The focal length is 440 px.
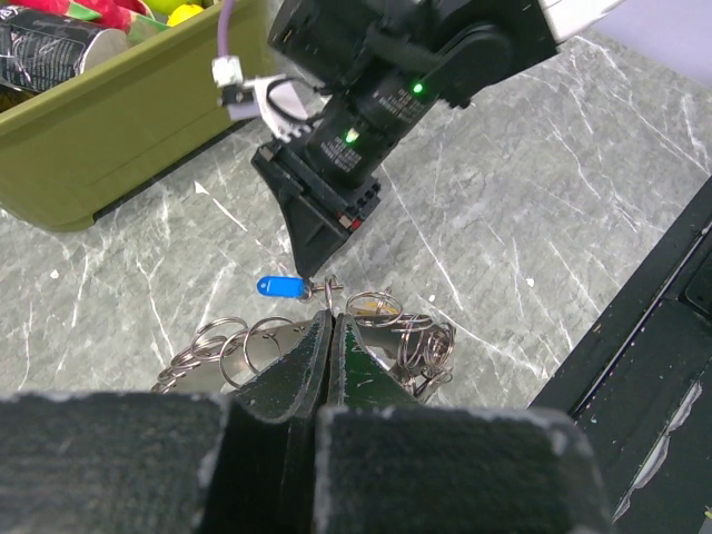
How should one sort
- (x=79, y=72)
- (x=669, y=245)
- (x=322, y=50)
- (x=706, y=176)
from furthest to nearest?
(x=706, y=176), (x=669, y=245), (x=79, y=72), (x=322, y=50)

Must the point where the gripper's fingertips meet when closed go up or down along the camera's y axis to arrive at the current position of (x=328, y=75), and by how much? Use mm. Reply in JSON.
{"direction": "up", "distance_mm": 145}

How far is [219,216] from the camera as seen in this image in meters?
0.492

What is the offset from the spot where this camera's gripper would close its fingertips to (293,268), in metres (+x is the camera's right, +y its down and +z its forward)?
(-0.059, -0.019, 0.312)

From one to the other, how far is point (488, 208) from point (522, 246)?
58mm

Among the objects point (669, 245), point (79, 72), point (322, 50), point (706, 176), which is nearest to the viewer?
point (322, 50)

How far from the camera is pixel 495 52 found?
238 millimetres

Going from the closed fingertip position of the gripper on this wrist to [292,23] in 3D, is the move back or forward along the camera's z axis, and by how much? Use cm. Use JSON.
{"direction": "forward", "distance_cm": 10.6}

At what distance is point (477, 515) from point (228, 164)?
54.3 cm

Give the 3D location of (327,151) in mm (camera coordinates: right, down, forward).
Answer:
(-20, -89, 328)

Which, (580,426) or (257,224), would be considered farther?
(257,224)

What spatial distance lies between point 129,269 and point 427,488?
495 millimetres

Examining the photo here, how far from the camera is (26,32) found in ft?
1.211

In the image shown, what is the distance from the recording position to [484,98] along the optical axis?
581 millimetres

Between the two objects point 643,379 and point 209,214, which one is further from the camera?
point 209,214

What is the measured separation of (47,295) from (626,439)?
1.892ft

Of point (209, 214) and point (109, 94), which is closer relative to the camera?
point (109, 94)

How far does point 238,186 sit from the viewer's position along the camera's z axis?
20.12 inches

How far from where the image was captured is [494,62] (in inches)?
9.58

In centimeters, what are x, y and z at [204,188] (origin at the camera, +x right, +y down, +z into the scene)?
(-17.7, -9.5, 51.0)

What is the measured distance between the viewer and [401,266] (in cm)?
46.3

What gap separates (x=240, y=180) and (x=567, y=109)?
17.14 inches

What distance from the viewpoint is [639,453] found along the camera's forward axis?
1.236 ft

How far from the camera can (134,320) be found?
1.423ft

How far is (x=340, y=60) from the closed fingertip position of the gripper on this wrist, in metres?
0.195

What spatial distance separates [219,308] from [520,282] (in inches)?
12.26

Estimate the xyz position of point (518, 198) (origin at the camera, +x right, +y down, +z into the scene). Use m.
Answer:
(0.191, -0.083, 0.505)
